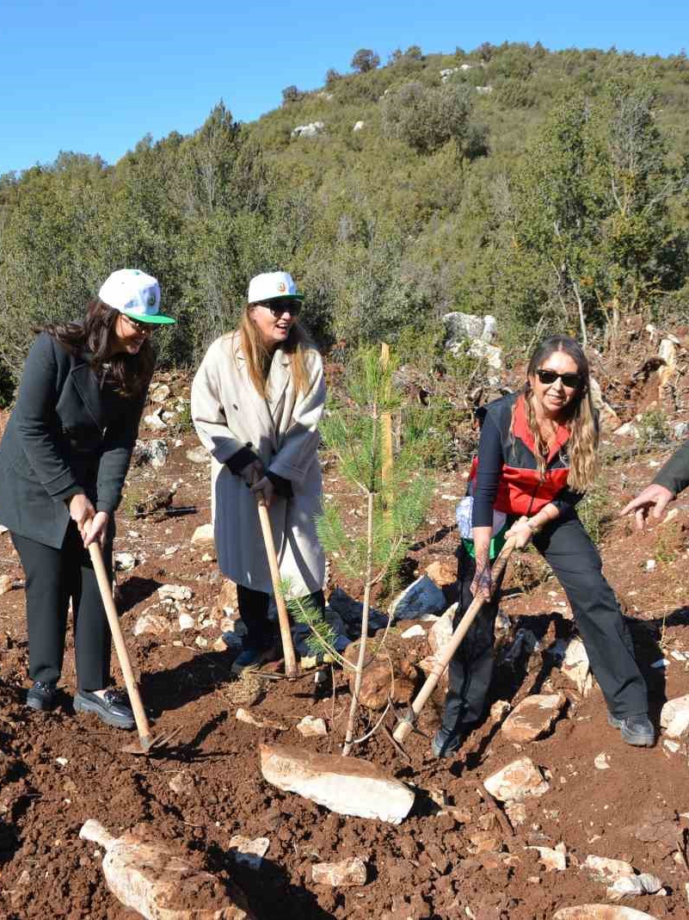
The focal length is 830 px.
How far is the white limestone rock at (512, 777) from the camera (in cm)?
300.2
